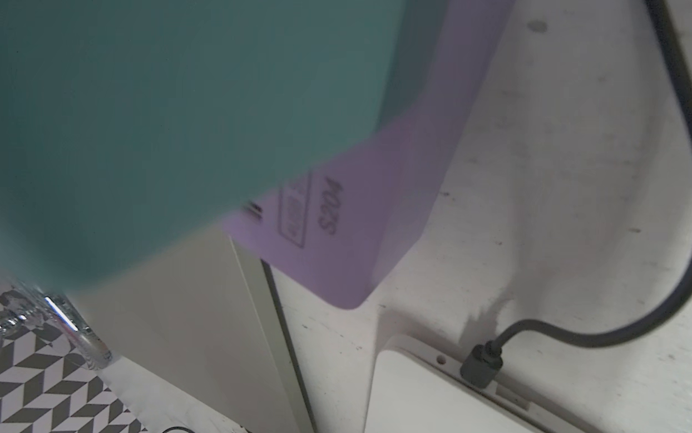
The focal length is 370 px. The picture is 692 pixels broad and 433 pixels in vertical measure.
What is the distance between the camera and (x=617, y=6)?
0.181 feet

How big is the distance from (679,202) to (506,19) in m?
0.047

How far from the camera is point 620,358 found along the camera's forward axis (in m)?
0.086

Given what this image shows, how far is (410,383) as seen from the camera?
0.128 meters

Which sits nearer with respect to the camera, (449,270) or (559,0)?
(559,0)

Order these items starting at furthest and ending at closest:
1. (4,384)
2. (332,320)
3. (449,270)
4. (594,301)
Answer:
(4,384)
(332,320)
(449,270)
(594,301)

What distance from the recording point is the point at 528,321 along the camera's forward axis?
90 mm

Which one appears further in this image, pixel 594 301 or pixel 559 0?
pixel 594 301

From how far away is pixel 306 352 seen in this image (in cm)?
18.7

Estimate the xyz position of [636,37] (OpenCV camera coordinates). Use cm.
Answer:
(4.8, -2.8, 5.5)

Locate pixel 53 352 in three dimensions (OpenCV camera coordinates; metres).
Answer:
(-0.352, 0.161, 0.552)

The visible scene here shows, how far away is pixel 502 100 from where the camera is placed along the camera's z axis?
74mm

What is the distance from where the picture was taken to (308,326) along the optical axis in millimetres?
173

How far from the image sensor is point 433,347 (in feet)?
0.419

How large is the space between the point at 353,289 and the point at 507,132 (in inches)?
1.85

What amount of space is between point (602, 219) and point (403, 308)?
0.072m

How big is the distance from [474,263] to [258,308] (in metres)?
0.103

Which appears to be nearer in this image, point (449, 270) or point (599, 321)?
point (599, 321)

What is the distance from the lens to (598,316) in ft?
0.274

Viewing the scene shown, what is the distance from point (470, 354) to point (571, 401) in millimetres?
35

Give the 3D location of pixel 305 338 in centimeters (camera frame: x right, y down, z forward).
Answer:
(-1.7, 5.4, 18.1)

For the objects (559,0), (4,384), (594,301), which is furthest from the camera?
(4,384)

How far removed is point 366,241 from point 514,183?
3.7 cm
